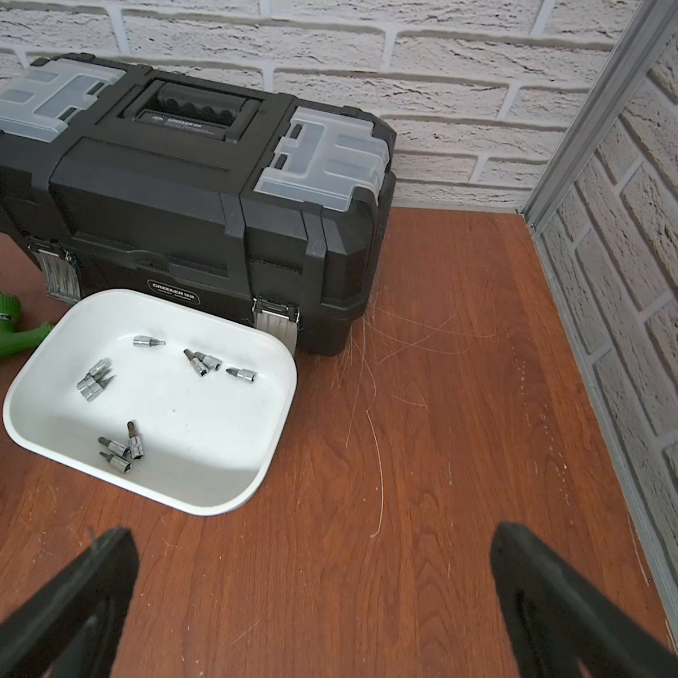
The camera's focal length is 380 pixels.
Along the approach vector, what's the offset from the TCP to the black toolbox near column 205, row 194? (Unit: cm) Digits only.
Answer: 26.8
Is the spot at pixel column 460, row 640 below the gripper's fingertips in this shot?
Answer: yes
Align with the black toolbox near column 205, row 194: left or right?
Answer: left
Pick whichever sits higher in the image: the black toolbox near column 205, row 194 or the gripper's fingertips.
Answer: the black toolbox near column 205, row 194
